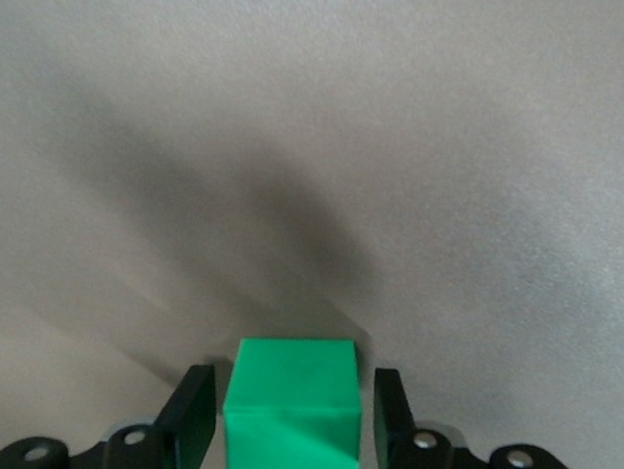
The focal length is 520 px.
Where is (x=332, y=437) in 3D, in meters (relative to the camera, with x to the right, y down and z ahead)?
(0.005, 0.048, 0.122)

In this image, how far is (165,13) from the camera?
0.433ft

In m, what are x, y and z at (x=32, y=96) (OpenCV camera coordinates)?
(-0.075, -0.037, 0.139)

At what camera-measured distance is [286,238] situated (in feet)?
0.486

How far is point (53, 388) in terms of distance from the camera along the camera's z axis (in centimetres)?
16.2

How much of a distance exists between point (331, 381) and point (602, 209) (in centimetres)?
8.9

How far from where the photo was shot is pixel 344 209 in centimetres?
14.5

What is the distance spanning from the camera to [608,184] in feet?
0.457

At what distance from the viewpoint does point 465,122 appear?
0.137m

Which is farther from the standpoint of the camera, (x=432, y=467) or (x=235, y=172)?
(x=235, y=172)

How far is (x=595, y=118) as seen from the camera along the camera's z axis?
13.5 centimetres

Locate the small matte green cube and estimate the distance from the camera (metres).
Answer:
[292, 443], 0.121 metres

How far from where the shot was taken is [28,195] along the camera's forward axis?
0.146 metres

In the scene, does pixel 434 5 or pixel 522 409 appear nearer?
pixel 434 5

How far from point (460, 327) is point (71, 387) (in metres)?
0.121

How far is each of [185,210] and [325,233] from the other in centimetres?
4.0

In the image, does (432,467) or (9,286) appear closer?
(432,467)

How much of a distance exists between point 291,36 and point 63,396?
0.128 meters
